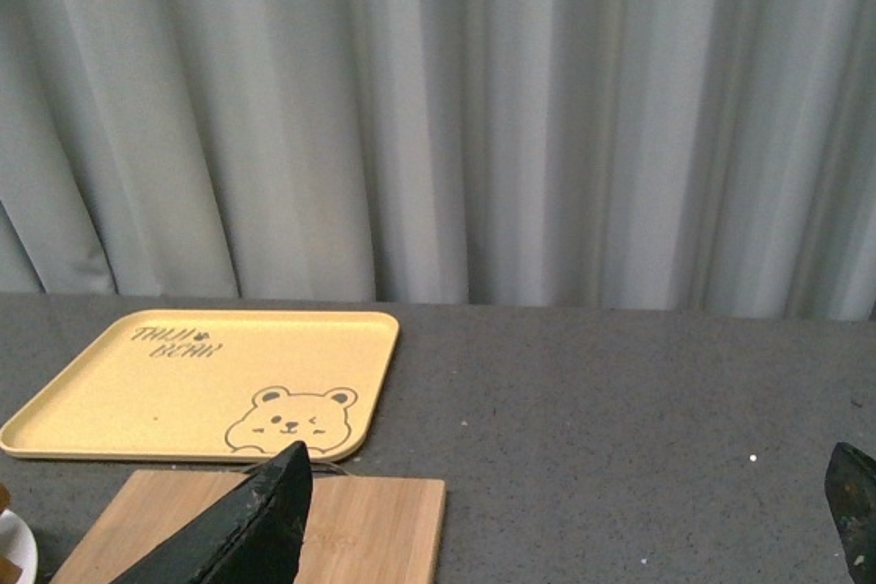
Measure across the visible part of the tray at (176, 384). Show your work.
Physical span: about 31.1 cm
Opposite edges: (51, 384), (380, 388)
Apparent span = sqrt((380 - 51)^2 + (388 - 384)^2) = 329 px
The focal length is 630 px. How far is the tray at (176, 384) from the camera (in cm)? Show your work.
Distance = focal length * physical span / apparent span = 630 * 31.1 / 329 = 59.6 cm
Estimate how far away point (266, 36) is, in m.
0.58
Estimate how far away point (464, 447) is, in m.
0.52
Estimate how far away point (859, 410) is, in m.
0.56
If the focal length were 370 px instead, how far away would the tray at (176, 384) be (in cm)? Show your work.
Distance = focal length * physical span / apparent span = 370 * 31.1 / 329 = 35.0 cm
